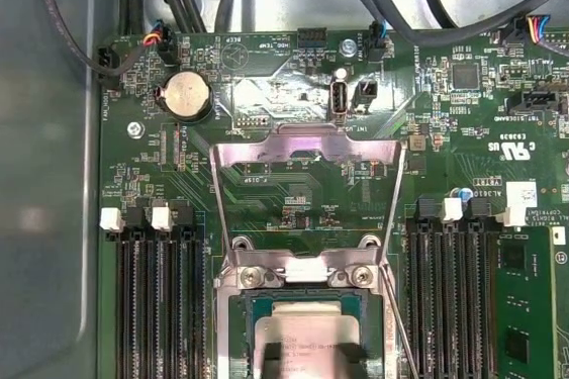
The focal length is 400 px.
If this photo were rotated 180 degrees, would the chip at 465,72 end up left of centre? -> yes
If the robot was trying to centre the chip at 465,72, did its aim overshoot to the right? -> no
